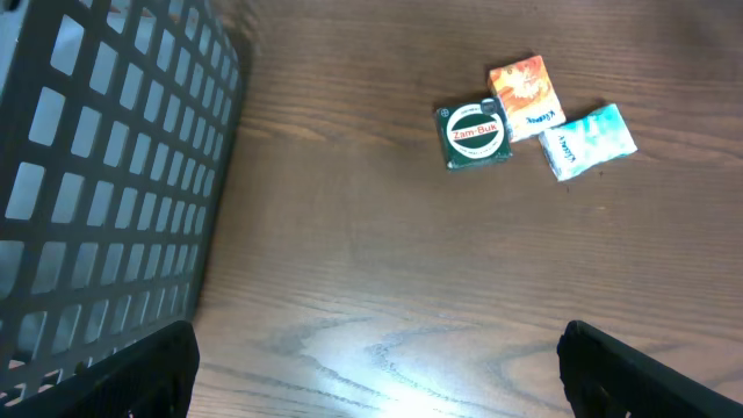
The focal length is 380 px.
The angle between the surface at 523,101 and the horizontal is 7°.
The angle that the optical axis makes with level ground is 82°.
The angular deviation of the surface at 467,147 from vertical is 88°.
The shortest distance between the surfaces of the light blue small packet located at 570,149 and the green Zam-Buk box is 0.03 metres.
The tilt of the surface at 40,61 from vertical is 10°.
